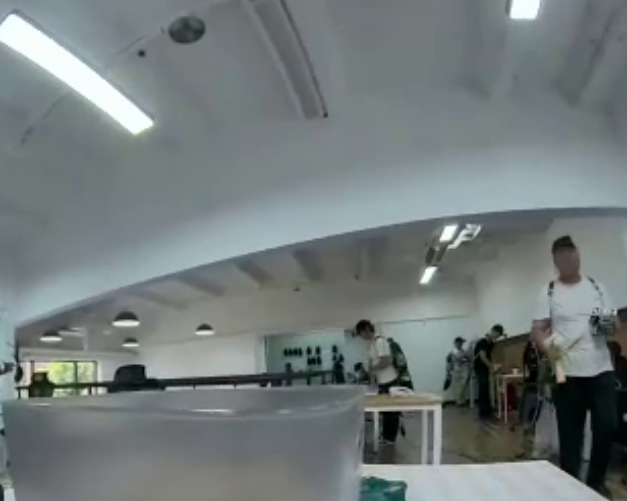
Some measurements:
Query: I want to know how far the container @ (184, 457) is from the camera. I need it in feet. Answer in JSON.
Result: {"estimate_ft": 0.4}
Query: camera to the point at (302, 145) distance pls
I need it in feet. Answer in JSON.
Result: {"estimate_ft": 12.2}
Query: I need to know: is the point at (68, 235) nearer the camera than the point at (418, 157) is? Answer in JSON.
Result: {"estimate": false}
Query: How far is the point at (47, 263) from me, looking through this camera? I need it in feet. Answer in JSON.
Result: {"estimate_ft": 13.4}
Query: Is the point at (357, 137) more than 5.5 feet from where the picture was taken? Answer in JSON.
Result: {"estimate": true}
